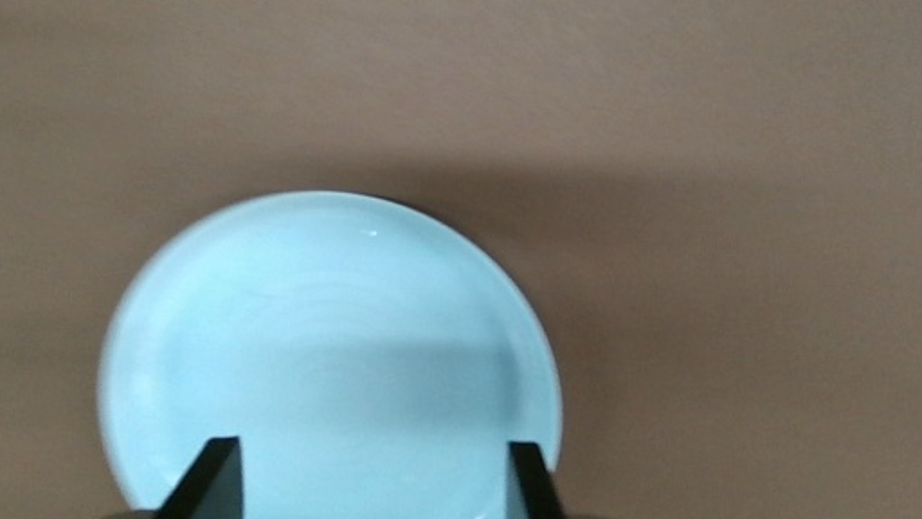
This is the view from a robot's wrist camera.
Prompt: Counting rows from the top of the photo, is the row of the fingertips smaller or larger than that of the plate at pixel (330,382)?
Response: Larger

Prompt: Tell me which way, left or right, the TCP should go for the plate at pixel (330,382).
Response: Left

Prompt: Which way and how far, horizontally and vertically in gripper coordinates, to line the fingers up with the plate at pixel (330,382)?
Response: 2.8 centimetres to the left and 2.3 centimetres down

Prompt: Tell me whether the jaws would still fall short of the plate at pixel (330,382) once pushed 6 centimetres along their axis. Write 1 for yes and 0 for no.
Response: 1

